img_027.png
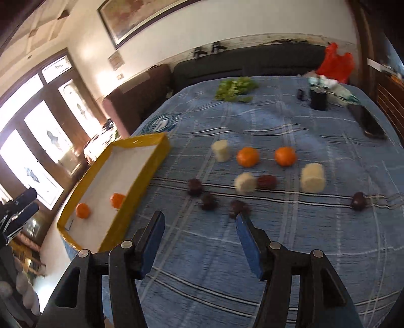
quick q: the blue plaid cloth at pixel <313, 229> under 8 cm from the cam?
no
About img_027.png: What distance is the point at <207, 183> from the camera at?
27 cm
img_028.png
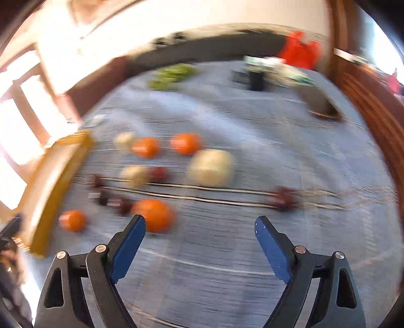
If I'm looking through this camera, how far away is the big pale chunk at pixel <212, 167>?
16 cm
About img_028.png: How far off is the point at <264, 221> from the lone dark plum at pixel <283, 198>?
5 cm
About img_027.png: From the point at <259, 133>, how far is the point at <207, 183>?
16 cm
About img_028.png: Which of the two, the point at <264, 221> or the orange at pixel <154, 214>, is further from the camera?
the orange at pixel <154, 214>
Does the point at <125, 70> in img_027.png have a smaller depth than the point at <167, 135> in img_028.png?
no
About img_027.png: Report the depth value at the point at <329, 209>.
16 cm
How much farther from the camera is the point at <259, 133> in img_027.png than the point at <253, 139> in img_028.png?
11 cm
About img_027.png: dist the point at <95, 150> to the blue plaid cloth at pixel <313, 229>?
258 cm
